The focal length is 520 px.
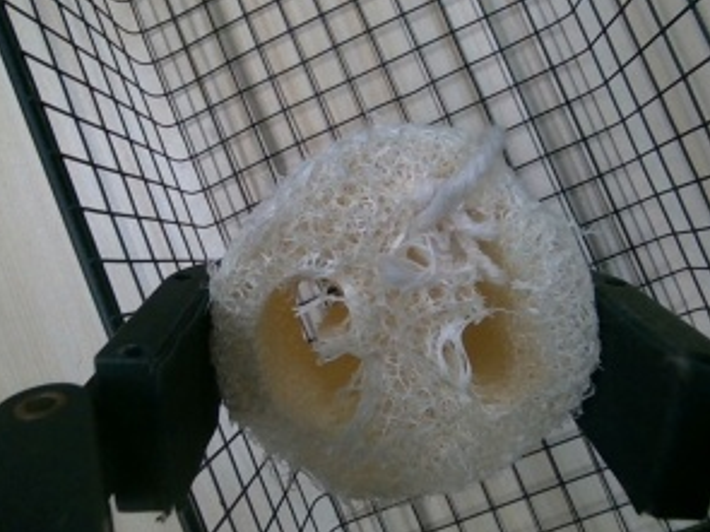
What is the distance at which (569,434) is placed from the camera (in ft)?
0.588

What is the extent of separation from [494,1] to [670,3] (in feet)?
0.182

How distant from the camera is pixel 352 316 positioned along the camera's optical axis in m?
0.070

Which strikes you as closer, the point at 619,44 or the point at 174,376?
the point at 174,376

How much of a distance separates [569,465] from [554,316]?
0.438ft

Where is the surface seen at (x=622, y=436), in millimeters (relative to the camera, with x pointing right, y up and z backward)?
(38, -25, -76)

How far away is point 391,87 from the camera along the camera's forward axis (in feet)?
0.599

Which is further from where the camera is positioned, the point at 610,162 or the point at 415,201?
the point at 610,162

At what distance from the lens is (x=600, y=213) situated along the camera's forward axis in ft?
0.580

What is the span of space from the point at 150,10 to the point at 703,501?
21.4 centimetres

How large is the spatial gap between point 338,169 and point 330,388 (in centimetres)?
3.1

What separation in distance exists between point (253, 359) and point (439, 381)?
0.085 feet

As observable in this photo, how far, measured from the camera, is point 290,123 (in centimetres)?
18.3

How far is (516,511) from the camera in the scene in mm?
181

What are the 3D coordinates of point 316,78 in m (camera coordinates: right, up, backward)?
(-0.014, 0.067, -0.185)

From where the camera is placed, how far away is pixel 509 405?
7.1 centimetres

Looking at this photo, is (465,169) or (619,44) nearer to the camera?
(465,169)

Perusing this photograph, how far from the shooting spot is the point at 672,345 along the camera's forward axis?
6.8cm

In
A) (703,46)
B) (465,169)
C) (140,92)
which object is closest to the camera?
(465,169)

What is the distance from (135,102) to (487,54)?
0.129 m

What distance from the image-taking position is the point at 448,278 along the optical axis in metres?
0.068

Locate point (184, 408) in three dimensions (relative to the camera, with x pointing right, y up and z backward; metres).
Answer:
(-0.024, -0.020, -0.072)

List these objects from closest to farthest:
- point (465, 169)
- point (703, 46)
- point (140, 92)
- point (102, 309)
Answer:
point (465, 169), point (102, 309), point (703, 46), point (140, 92)
